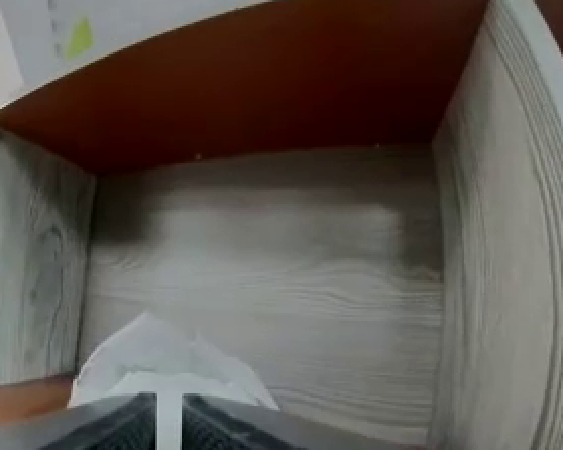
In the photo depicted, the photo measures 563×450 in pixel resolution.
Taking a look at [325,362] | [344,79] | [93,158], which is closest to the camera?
[344,79]

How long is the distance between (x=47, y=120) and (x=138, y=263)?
0.462ft

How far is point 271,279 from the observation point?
0.726ft

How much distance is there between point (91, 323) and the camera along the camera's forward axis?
237 millimetres

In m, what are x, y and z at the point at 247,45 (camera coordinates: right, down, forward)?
(-0.012, -0.086, 0.137)

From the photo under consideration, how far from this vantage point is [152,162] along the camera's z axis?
25.3 cm

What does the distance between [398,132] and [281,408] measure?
0.671 ft

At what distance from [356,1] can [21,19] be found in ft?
7.167

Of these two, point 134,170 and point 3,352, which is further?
point 134,170

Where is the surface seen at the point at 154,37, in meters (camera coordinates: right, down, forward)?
(-0.053, -0.090, 0.123)

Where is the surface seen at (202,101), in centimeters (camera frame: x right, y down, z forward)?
(-4.4, -7.6, 17.7)

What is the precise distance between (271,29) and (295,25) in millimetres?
11

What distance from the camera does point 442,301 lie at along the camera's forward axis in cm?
20.0

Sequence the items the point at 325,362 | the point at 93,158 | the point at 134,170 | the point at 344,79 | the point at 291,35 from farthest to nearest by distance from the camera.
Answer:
the point at 134,170
the point at 93,158
the point at 325,362
the point at 344,79
the point at 291,35

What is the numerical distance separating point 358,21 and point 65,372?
0.332m

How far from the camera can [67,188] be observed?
230 millimetres

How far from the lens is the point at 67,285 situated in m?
0.224

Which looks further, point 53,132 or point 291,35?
point 53,132

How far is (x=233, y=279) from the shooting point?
0.226 metres

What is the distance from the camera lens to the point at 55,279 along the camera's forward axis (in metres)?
0.209

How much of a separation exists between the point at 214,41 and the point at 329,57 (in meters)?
0.056

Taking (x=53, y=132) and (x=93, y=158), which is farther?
(x=93, y=158)

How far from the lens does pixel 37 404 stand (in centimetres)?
14.2
